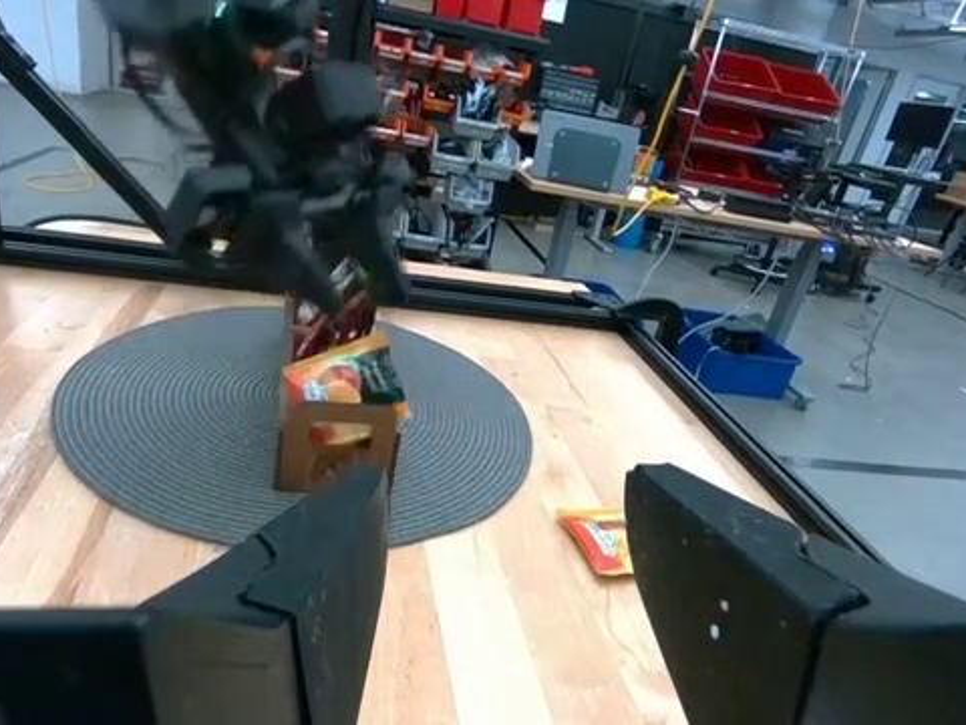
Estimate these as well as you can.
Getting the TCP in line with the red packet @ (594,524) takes 0.092 m to the right and 0.208 m down.
